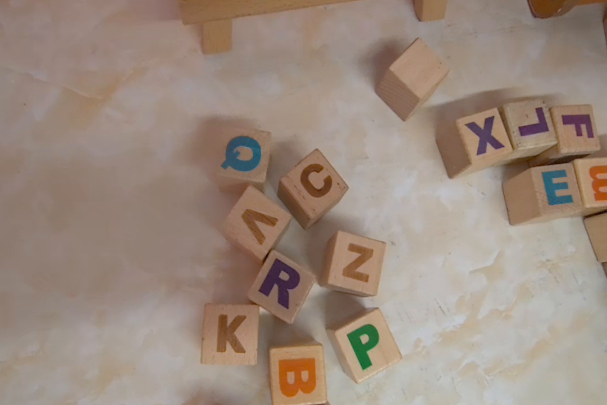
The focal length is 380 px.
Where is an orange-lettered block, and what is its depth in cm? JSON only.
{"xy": [297, 362], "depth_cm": 20.3}
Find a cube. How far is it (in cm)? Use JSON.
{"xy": [416, 72], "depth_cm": 23.6}
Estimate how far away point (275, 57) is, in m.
0.262
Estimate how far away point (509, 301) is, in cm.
24.9
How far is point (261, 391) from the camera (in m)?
0.227
